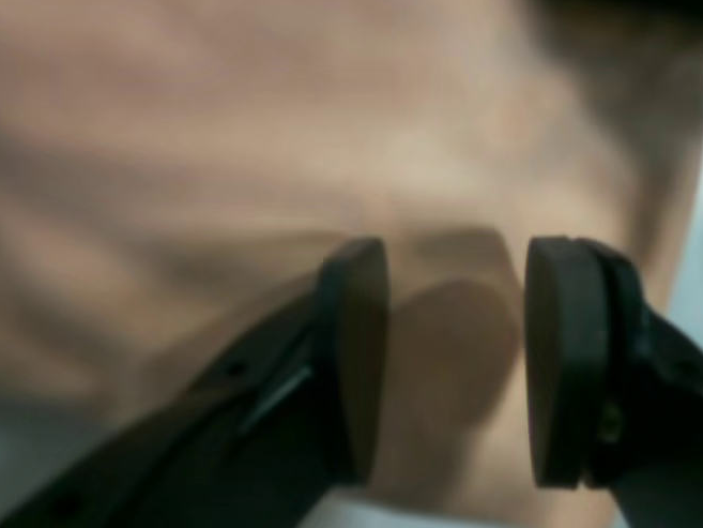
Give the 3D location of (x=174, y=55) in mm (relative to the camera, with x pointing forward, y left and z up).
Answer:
(146, 38, 46)

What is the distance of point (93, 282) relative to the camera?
0.144 metres

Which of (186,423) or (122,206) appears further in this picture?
(122,206)

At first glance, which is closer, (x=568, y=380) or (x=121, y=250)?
(x=568, y=380)

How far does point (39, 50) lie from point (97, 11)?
15mm

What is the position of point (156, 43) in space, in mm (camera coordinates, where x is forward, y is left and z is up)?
(145, 42, 49)

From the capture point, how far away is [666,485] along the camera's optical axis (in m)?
0.073

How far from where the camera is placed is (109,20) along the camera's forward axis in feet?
0.475

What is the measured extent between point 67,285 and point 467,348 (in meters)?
0.091

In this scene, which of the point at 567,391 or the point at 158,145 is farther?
the point at 158,145

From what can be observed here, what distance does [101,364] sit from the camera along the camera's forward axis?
0.470 feet

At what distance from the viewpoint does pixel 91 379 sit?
14.3 centimetres

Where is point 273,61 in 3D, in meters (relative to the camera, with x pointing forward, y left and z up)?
(0.147, 0.017, 0.047)

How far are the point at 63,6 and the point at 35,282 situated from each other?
60 mm

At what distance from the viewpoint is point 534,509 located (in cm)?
14.1

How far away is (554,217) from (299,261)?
66 mm

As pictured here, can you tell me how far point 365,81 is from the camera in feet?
0.489

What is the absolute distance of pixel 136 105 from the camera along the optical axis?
146 millimetres

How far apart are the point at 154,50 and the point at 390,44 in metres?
0.053

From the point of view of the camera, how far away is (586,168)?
15.0cm

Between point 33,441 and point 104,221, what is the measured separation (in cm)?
5.1
